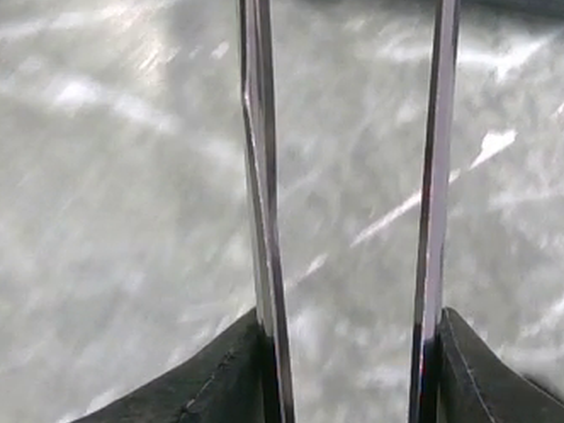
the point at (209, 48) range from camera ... 0.289 m
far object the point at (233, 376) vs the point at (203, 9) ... the point at (203, 9)
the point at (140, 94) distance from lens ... 0.285 m
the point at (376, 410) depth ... 0.315 m
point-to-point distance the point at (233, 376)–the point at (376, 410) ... 0.229 m
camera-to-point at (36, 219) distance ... 0.280 m
